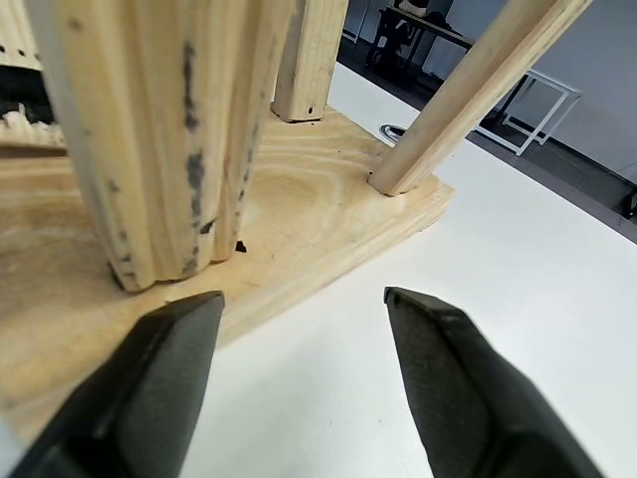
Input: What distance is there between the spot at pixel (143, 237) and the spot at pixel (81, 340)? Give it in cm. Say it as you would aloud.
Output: Four centimetres
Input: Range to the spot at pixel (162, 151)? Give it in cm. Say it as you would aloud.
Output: Eight centimetres
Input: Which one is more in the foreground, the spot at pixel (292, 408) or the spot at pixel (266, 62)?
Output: The spot at pixel (266, 62)
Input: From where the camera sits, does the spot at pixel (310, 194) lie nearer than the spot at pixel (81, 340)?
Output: No
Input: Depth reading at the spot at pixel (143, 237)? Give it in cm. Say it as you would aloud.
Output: Ten centimetres
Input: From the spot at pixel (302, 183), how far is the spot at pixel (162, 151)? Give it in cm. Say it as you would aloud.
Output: Eleven centimetres
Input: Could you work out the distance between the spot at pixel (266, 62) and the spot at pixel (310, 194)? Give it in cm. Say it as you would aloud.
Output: Ten centimetres
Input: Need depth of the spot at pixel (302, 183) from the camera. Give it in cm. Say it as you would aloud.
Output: Nineteen centimetres
